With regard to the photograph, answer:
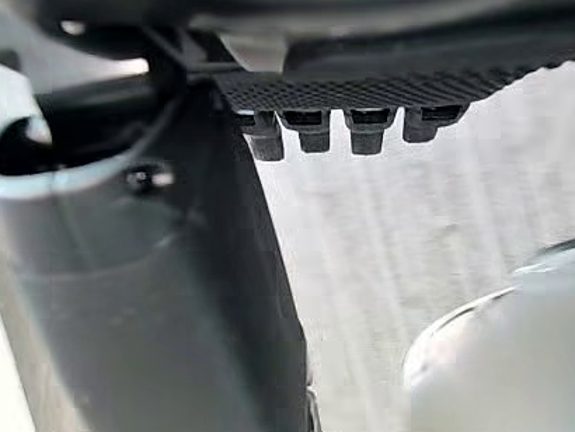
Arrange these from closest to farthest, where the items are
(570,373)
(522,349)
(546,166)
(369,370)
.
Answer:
(570,373) → (522,349) → (546,166) → (369,370)

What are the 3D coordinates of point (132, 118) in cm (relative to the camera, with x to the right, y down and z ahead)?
(-2.0, -1.2, 5.7)

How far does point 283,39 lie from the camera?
58 millimetres

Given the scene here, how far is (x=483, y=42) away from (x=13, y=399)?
1.565 m

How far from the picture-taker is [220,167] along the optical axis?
0.062 m

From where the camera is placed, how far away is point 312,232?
0.773 metres

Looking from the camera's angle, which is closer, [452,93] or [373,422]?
[452,93]

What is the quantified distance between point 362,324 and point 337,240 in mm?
157

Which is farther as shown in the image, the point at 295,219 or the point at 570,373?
the point at 295,219

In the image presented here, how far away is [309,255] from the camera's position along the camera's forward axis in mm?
784

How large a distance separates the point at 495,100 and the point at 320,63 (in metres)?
0.612

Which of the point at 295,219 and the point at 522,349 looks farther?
the point at 295,219

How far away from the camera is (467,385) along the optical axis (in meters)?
0.224

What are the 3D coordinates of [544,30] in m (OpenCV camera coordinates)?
(0.036, -0.026, 0.057)

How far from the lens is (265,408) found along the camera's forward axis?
66 mm

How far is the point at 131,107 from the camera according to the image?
57mm

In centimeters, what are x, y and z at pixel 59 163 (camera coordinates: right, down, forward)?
(-2.9, -0.7, 5.9)

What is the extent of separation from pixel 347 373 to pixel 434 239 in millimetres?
307

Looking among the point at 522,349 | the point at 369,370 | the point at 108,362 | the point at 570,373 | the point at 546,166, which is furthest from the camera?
the point at 369,370

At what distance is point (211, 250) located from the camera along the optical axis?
5.9 cm

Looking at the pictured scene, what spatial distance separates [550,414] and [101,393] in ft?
0.461

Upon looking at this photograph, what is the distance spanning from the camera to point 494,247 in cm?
60.7

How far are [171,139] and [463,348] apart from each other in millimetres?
226
